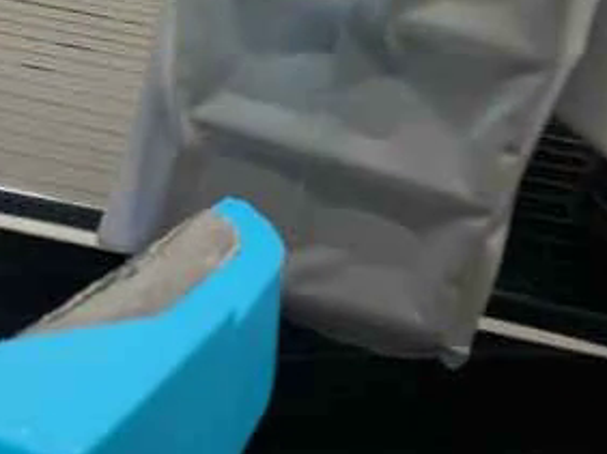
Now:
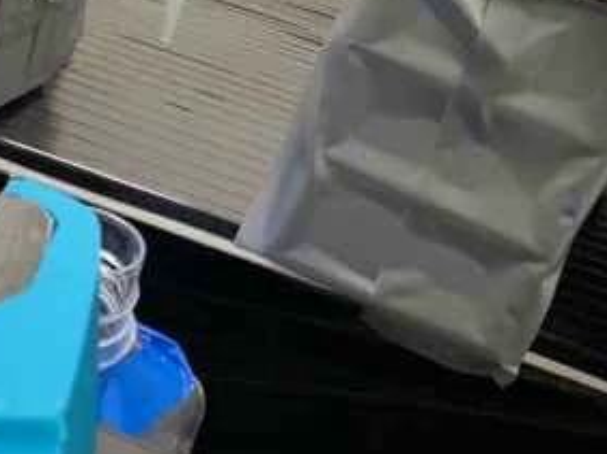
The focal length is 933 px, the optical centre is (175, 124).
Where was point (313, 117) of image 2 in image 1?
[169, 70]
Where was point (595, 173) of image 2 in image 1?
[538, 93]
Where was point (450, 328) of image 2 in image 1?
[381, 311]
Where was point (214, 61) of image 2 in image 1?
[82, 7]
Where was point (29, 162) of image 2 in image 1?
out of view
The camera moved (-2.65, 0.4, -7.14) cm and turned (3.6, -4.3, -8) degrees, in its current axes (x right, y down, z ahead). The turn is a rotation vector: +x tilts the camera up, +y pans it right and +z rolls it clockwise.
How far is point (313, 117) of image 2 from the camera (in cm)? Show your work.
Match in image 1: (169, 70)
Lens distortion: small
With the camera's turn undone = (169, 70) rotated by (-3.6, 4.3, 8) degrees = (242, 133)
Shift in x = 242 - 313 = -71 px
Pixels from centre = 242 - 175 = 67 px
Depth = (focal length × move right - pixels from centre × move ahead) / shift = (933 × (-2.65) - 67 × (-7.14)) / (-71) = (-2472.45 - (-478.38)) / (-71) = -1994.07 / (-71) = 28.1 cm
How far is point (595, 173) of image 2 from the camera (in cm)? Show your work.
Match in image 1: (538, 93)
Lens distortion: too large to triangulate
Depth ≈ 26.6 cm
